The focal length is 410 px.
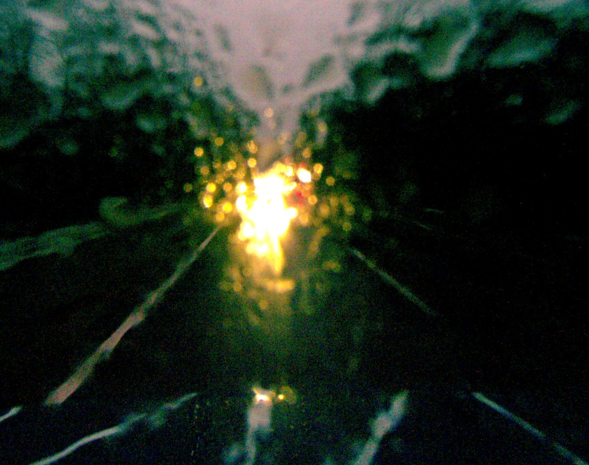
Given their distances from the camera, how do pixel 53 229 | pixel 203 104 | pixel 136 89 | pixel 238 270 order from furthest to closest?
1. pixel 203 104
2. pixel 136 89
3. pixel 53 229
4. pixel 238 270

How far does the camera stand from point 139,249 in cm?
1107

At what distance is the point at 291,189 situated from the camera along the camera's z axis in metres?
53.5

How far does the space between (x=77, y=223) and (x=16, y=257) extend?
312 inches

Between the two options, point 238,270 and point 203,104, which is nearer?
point 238,270

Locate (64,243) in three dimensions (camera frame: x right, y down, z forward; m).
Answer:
(-7.01, 0.34, 12.30)

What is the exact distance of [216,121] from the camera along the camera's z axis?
5598 cm

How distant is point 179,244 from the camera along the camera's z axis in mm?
11474

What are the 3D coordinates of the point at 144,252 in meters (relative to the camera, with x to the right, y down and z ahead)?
(-3.90, 0.53, 10.58)

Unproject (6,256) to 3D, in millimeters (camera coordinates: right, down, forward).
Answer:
(-7411, 621, 10283)

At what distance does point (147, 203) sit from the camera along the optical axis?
28985 millimetres

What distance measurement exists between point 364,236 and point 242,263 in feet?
15.7

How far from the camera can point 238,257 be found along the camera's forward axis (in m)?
9.10

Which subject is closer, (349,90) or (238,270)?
(238,270)

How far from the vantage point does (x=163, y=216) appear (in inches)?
826

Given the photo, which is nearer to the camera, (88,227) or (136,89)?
(88,227)

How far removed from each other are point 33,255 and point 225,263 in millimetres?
5679

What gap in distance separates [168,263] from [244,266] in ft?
6.18

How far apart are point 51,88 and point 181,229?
24514mm

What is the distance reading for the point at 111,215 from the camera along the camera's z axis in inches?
842

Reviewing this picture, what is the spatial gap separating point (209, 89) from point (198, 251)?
50.0m

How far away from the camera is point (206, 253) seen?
956 centimetres

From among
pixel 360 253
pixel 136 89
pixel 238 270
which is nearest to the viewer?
pixel 238 270
